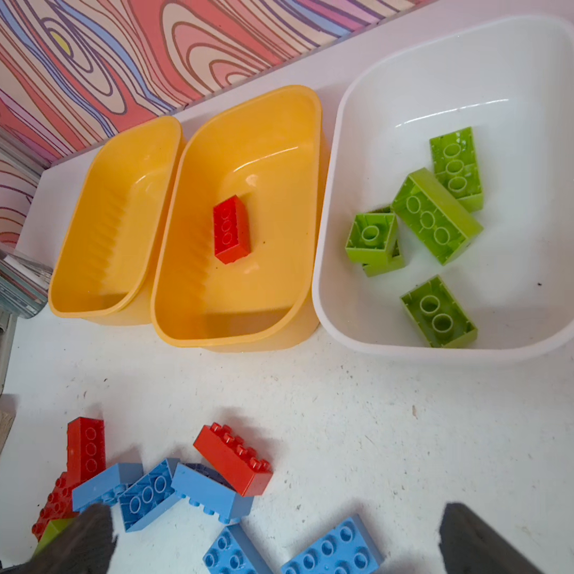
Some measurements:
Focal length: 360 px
With respect to the white rounded plastic tray at (496, 78), the fingertips show up on the left side of the frame.
Compared with the jaws, the light blue brick at (340, 558) is further to the right in the image.
In this photo, the way the red lego at (247, 472) must go, left or right, to reach the white rounded plastic tray at (496, 78) is right.
